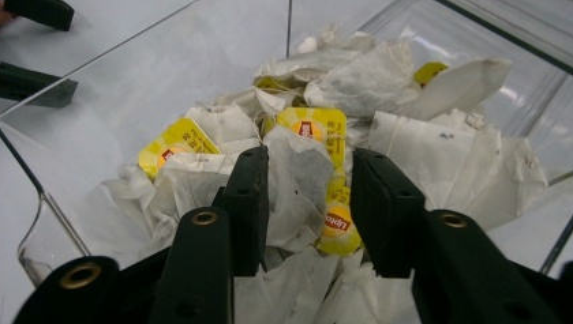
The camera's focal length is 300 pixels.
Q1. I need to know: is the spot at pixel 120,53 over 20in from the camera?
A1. no

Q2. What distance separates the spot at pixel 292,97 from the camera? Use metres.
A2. 0.151m

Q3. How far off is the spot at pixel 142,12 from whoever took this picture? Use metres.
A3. 0.266m

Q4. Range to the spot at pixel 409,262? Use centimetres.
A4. 7.4cm

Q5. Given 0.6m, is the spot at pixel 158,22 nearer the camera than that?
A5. yes

